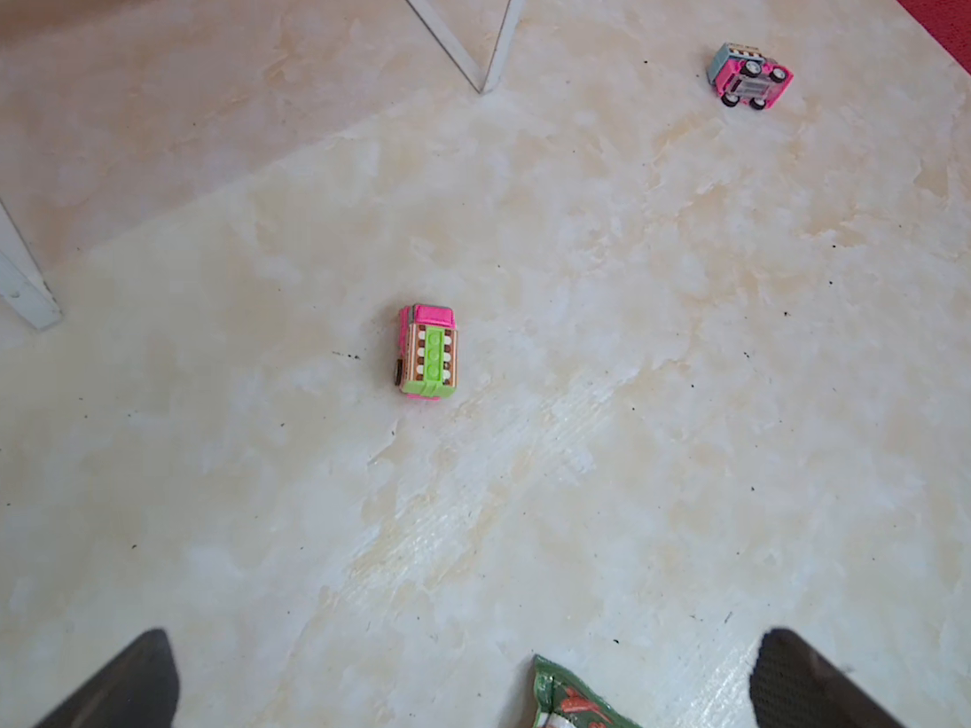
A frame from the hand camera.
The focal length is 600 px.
**If the pink-and-green truck near (426, 349) rolls and bumps the pink truck near (749, 75), does the pink truck near (749, 75) get pushed left or right as the camera sees it?
A: right B: left**
A: right

**Listing the pink truck near (749, 75) and the pink-and-green truck near (426, 349) by position from left to right, someone accidentally reversed the order. Which ended up first, the pink-and-green truck near (426, 349) or the pink truck near (749, 75)?
A: the pink truck B: the pink-and-green truck**
A: the pink truck

